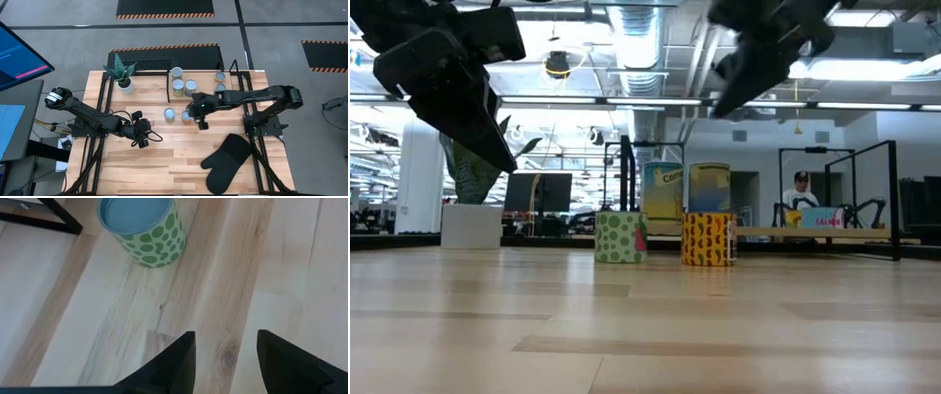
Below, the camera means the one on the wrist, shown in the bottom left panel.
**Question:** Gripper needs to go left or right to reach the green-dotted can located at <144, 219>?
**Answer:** left

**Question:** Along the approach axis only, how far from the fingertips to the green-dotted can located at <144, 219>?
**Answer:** around 10.3 cm

